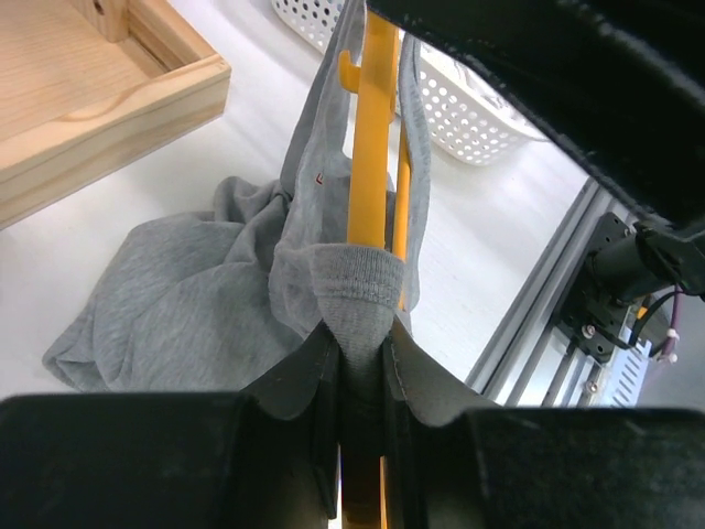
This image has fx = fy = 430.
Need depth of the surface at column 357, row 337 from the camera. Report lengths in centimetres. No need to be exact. 11 centimetres.
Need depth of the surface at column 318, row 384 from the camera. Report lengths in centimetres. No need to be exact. 8 centimetres.
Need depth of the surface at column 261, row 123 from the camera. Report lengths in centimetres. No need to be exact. 38 centimetres.
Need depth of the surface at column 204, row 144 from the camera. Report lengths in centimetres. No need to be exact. 34 centimetres.
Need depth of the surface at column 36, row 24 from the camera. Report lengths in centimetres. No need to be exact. 32 centimetres.
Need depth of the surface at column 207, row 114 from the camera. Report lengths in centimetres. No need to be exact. 34 centimetres.
